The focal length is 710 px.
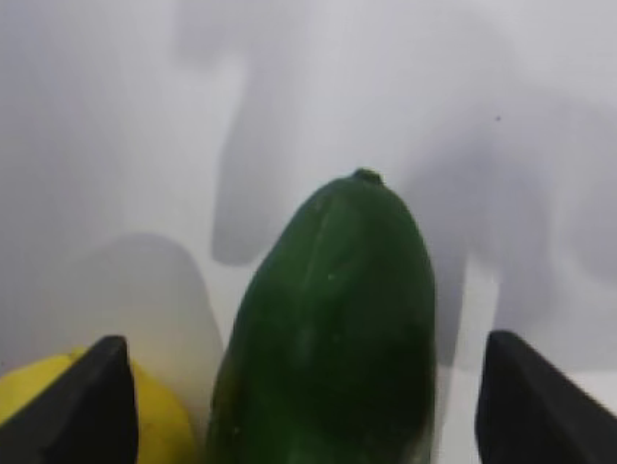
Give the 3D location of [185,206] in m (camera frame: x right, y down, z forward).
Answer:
(-0.027, -0.006, 0.157)

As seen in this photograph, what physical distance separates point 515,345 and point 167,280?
0.081 metres

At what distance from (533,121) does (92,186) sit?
0.323 feet

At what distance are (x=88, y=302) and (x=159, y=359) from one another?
2.3 centimetres

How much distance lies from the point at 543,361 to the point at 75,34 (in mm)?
125

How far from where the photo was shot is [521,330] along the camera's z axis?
0.131 metres

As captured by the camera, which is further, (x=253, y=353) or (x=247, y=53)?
(x=247, y=53)

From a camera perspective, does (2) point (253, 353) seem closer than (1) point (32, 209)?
Yes

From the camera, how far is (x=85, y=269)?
0.169 meters

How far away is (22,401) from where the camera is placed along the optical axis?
5.35 inches

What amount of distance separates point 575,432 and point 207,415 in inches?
3.57

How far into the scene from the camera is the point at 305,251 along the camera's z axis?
4.30 inches

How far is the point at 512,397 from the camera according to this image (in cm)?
9.9

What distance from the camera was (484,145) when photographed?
0.432 feet

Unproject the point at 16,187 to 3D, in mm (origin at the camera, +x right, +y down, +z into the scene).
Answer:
(-71, -11, 176)

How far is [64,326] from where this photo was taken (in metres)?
0.172

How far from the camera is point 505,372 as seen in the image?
0.102 meters

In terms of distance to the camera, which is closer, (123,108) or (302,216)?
(302,216)

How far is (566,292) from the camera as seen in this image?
128mm

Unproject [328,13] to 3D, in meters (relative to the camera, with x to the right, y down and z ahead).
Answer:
(0.004, -0.043, 0.141)
